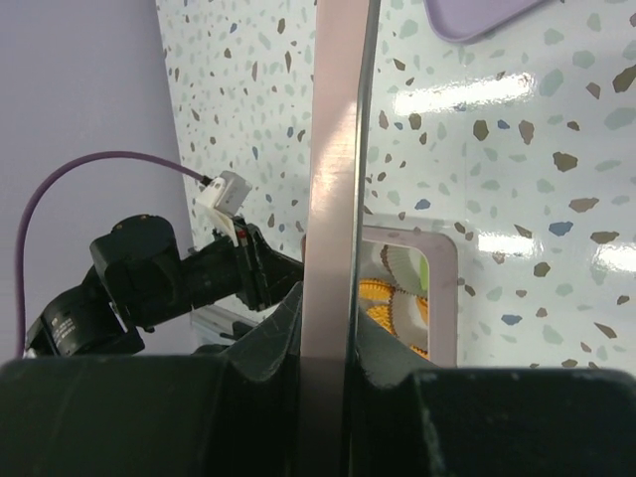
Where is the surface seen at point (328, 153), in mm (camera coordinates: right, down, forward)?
(0, -18, 77)

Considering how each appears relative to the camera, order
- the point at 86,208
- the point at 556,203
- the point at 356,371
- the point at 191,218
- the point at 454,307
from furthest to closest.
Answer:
the point at 191,218 > the point at 86,208 > the point at 454,307 > the point at 556,203 > the point at 356,371

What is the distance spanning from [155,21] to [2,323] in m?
0.622

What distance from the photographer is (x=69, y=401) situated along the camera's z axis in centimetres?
3.2

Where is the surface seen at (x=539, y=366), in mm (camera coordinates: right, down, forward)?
(19, 11, 34)

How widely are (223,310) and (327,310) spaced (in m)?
0.761

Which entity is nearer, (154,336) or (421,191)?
(421,191)

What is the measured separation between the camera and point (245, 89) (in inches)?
23.18

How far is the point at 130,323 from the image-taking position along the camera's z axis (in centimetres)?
36.4

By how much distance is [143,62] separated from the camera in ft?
2.498

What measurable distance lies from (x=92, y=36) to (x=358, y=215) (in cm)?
83.4

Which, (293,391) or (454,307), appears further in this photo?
(454,307)

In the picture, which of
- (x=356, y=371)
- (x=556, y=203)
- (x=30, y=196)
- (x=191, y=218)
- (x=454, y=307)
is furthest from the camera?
(x=191, y=218)

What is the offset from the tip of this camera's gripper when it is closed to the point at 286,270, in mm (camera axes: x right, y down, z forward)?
(-45, 13, 312)

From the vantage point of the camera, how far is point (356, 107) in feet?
0.245

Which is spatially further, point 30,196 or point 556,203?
point 30,196

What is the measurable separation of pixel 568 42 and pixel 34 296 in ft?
2.724

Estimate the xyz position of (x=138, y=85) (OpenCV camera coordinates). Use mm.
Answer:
(-367, -311, 760)

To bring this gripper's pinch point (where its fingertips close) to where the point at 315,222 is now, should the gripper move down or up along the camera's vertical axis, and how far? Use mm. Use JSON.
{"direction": "up", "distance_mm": 22}

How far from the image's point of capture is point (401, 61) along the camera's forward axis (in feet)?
1.322

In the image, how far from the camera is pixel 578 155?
1.030 feet

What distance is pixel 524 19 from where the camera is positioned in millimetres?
318

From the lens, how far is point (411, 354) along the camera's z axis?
0.082 meters

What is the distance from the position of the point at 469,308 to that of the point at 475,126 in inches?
7.29

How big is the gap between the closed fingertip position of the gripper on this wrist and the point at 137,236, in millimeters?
258

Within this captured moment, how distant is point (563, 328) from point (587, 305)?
0.101 feet

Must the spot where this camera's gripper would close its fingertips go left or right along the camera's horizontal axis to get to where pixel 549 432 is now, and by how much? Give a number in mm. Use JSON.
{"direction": "right", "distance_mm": 19}
